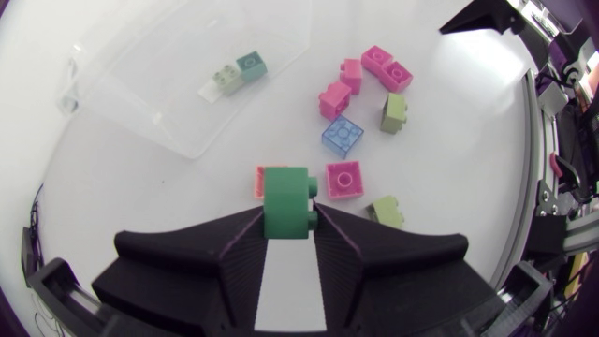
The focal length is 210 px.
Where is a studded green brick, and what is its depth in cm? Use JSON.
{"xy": [284, 191], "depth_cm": 9.6}
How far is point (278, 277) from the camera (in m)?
0.18
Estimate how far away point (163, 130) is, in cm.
26.1
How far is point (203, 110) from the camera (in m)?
0.26
